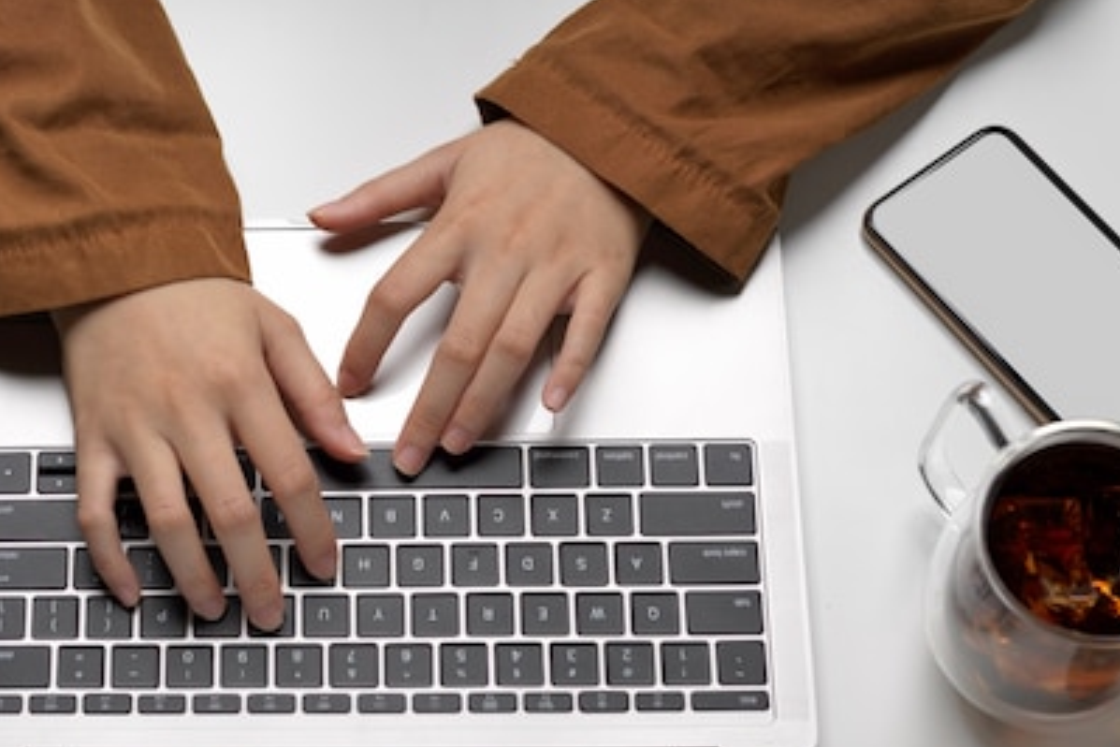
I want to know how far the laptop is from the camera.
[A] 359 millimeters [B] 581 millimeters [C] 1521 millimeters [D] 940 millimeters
[D]
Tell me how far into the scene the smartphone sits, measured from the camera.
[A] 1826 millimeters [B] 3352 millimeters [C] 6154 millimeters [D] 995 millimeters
[D]
